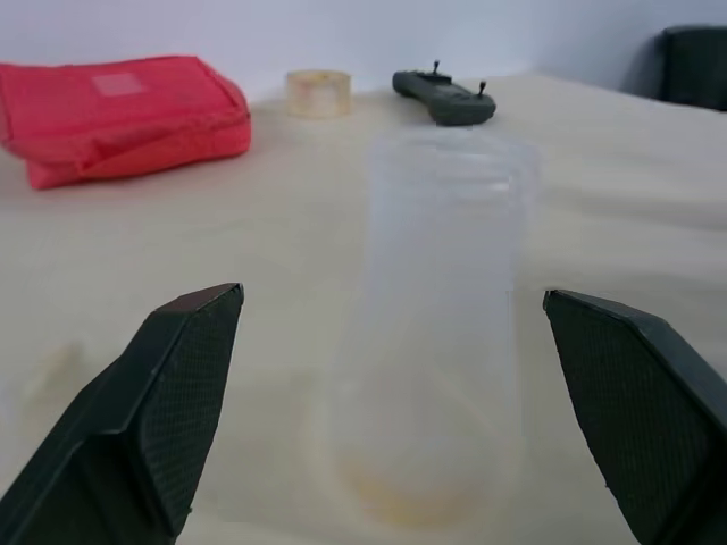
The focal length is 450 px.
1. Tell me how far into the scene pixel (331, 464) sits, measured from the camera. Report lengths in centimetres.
approximately 18.9 centimetres
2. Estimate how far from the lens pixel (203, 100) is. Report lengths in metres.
approximately 0.500 metres
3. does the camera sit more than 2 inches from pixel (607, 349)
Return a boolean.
true
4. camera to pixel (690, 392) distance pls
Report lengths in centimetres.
approximately 6.0 centimetres
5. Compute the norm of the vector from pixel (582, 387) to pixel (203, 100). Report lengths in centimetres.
approximately 51.9 centimetres
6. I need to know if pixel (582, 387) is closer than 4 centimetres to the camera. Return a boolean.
false
